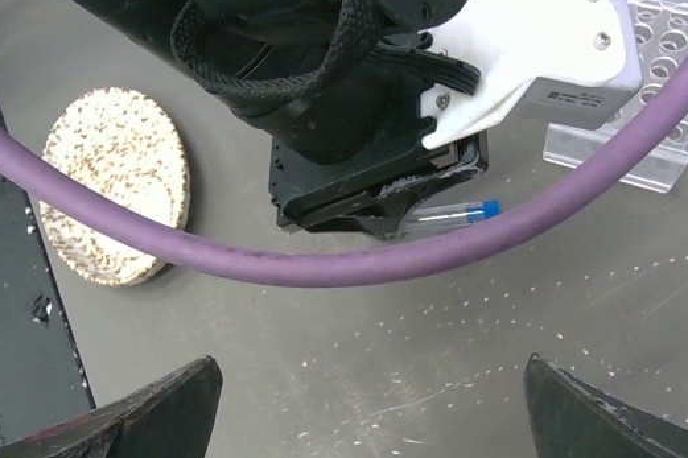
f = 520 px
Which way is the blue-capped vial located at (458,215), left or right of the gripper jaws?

Right

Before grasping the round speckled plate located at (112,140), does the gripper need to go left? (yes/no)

Yes

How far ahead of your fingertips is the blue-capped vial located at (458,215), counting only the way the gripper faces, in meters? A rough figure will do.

0.17m

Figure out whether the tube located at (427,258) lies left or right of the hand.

Right

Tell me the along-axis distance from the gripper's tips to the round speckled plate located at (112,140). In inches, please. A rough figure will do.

10in

